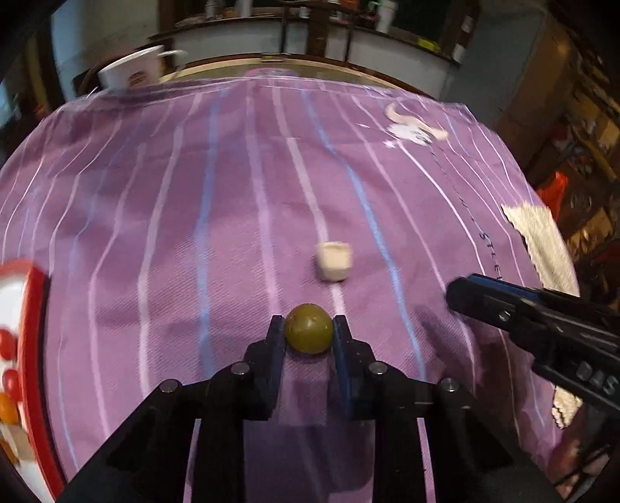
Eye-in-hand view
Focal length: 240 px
Width of the round olive-green fruit please. Round it. Answer in a sentence.
=> The round olive-green fruit has a width of 2cm.
What is the Euclidean distance between the round olive-green fruit at (309,329) and the purple striped cloth at (194,201)? Round it. Answer in a sentence.
=> Taking depth into account, the round olive-green fruit and the purple striped cloth are 13cm apart.
From the camera's point of view, is the round olive-green fruit or the purple striped cloth farther away? Answer in a sentence.
=> Depth comparison of the purple striped cloth and the round olive-green fruit: the farther is the purple striped cloth.
